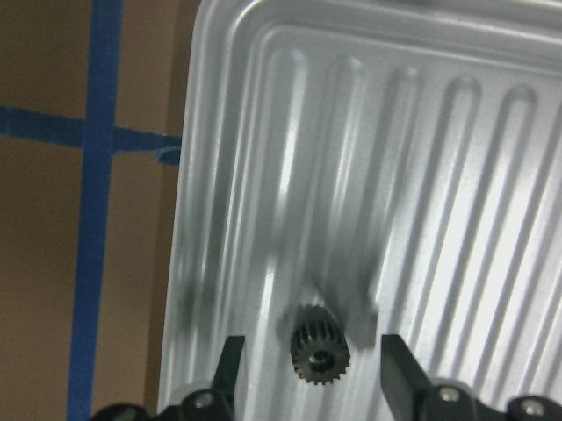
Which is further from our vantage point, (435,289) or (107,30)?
(435,289)

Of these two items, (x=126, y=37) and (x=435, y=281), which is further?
(x=435, y=281)

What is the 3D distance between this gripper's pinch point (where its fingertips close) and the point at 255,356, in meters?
0.02

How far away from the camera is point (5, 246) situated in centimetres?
15.1

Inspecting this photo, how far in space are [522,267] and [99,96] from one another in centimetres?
16.6

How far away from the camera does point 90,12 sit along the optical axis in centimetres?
13.3

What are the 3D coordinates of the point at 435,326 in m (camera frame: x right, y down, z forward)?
(0.060, 0.046, 0.161)

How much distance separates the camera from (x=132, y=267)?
0.15 meters

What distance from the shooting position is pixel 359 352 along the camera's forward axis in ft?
0.53

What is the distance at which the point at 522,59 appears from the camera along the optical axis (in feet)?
0.45

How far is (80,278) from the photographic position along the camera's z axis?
0.15 m

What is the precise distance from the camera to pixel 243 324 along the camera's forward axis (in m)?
0.16

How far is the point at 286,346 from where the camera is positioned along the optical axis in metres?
0.16

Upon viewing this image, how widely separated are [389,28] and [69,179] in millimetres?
122

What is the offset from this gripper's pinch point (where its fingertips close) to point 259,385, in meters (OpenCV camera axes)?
(-0.021, 0.013, 0.004)

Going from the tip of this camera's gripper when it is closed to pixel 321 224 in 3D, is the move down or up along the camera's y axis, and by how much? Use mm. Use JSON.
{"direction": "up", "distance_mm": 53}

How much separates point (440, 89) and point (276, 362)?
0.390 feet

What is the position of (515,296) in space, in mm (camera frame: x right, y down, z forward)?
(90, 33, 158)

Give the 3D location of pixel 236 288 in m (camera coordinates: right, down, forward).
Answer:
(-0.018, 0.030, 0.155)

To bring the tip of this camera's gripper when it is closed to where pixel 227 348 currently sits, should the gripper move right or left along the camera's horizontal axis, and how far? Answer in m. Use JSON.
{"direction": "left", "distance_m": 0.031}

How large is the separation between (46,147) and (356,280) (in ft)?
0.40

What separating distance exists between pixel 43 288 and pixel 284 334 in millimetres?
93

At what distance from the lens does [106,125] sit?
0.14 metres

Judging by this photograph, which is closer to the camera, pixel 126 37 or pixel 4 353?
pixel 126 37

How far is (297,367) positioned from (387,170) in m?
0.08
